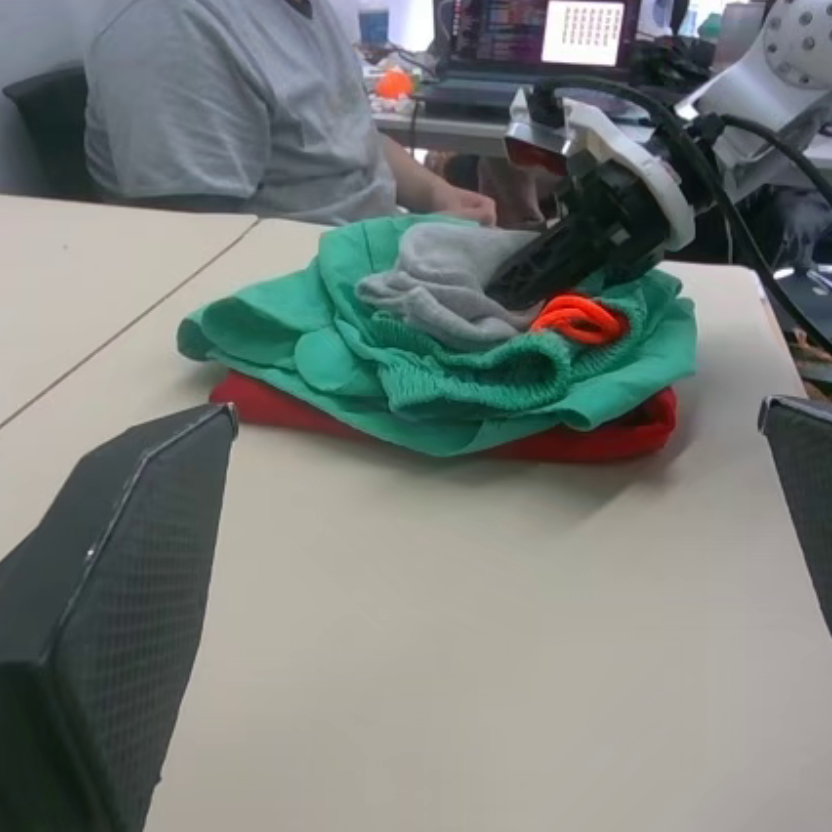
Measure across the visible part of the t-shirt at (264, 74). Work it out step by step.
Actual size ~ 29.9 cm
Edge pixels: (89, 57), (363, 85)
Size in the image = sqrt((363 - 89)**2 + (85 - 57)**2) = 275 px
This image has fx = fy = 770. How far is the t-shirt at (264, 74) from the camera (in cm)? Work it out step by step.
Depth = focal length * actual size / size in the image = 770 * 29.9 / 275 = 83.7 cm
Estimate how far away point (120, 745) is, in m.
0.06
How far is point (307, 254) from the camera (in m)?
0.59
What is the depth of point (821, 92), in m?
0.38
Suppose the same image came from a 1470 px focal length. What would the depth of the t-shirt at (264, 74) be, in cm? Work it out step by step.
Depth = focal length * actual size / size in the image = 1470 * 29.9 / 275 = 159.8 cm
